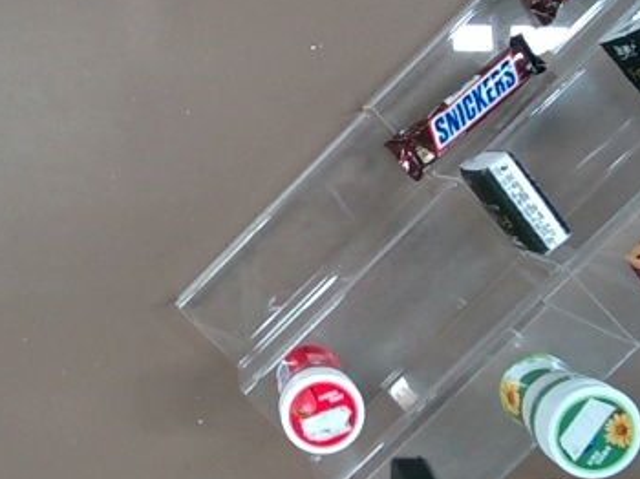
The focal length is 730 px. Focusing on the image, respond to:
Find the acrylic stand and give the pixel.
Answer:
[500,260]

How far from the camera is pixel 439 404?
52.0 cm

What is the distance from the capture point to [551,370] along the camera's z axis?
18.07 inches

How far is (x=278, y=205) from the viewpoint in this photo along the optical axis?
606 mm

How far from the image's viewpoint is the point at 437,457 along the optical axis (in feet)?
1.903

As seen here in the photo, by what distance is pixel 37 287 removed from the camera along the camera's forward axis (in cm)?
58.7

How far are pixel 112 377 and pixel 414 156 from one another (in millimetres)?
308

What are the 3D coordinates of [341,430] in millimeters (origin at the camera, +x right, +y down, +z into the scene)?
(12, 112, 432)

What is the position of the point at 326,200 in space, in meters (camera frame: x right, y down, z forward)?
(0.005, -0.033, 0.612)

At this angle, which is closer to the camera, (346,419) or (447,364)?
(346,419)

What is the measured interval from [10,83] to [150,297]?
0.694 feet

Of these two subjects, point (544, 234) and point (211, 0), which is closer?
point (544, 234)

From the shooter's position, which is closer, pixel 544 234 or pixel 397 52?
pixel 544 234

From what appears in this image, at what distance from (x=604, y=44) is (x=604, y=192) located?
0.132m

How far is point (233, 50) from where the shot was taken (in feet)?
1.935

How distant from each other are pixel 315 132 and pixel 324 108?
0.021 metres

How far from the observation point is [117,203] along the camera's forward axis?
58.9 centimetres

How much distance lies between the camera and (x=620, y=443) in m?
0.413
